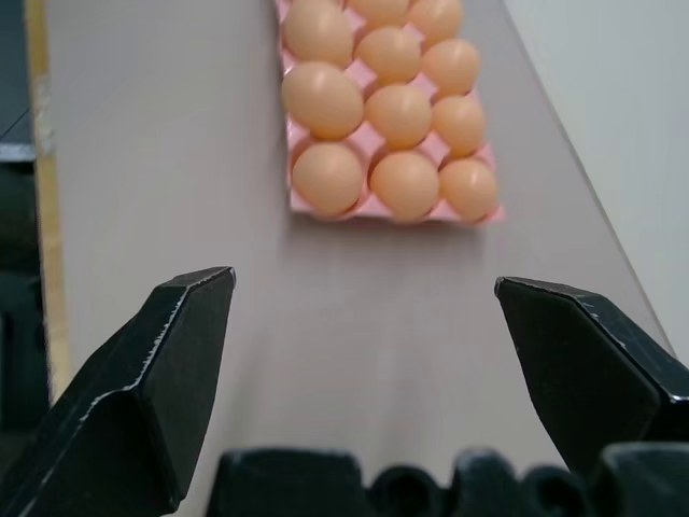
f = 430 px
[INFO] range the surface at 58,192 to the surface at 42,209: 1cm.
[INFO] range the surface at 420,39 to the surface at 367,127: 10cm.
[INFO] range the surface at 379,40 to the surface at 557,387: 25cm.
